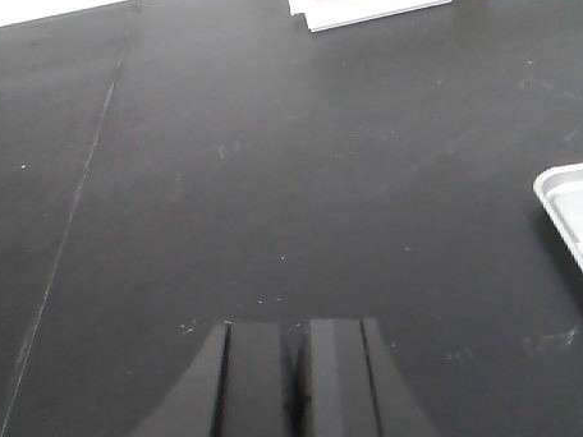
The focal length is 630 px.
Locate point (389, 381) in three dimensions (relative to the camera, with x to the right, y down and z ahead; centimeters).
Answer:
(1.5, 2.4, 9.4)

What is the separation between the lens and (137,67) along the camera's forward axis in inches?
22.42

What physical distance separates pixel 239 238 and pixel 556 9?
333mm

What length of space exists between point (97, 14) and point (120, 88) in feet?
0.698

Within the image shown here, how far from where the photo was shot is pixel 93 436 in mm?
270

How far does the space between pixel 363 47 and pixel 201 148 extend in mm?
170

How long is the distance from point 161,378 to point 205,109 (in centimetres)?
25.0

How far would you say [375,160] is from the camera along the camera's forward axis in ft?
1.268

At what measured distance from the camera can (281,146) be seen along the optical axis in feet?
1.374

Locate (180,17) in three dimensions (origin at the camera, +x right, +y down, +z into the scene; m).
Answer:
(-0.115, -0.210, 0.651)

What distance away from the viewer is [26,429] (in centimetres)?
27.9

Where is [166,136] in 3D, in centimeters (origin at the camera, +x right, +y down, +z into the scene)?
(-9.1, -6.1, 46.0)

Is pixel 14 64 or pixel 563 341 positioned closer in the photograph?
pixel 563 341

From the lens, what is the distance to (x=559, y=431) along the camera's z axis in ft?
0.761

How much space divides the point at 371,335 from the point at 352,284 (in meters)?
0.204

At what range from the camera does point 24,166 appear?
1.529ft

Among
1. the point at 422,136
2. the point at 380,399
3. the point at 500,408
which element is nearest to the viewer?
the point at 380,399

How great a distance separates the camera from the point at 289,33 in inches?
22.23

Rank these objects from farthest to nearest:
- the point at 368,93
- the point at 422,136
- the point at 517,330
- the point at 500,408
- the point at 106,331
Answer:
the point at 368,93
the point at 422,136
the point at 106,331
the point at 517,330
the point at 500,408

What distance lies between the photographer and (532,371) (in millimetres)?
253

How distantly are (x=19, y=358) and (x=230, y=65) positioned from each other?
0.308 meters

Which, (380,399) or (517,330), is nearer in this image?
(380,399)
